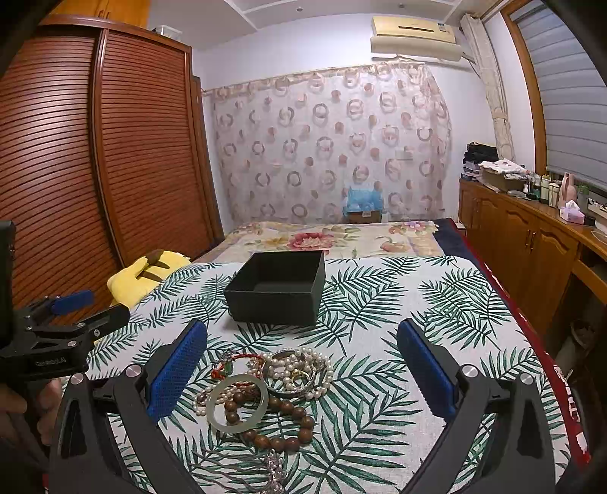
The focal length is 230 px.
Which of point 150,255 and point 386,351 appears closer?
point 386,351

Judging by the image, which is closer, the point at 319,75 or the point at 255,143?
the point at 319,75

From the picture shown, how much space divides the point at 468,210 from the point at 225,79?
106.77 inches

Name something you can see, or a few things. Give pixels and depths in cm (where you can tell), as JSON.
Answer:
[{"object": "pale jade bangle", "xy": [239, 379]}, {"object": "flowered bedspread", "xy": [322, 239], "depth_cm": 134.2}, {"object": "wooden sideboard", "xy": [531, 243]}, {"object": "brown wooden bead bracelet", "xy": [292, 442]}, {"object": "louvred wooden wardrobe", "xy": [114, 152], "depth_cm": 67.5}, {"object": "palm-leaf cloth", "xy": [379, 304], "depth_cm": 33.2}]

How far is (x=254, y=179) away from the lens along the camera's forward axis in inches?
87.83

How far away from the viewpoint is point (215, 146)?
2.134 metres

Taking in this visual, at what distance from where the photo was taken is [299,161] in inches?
81.85

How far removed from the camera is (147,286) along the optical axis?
63.5 cm

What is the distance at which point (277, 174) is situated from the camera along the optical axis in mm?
2165

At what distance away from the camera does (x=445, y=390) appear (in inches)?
2.33

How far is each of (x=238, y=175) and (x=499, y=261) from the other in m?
2.441

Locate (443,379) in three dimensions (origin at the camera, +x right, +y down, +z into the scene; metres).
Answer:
(0.050, 0.043, 0.063)

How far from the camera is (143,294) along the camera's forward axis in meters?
0.592

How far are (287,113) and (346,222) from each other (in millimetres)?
1193

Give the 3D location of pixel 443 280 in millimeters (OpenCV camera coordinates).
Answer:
(248, 42, 355)

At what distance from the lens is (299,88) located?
176.4cm

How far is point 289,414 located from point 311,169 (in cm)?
213.7
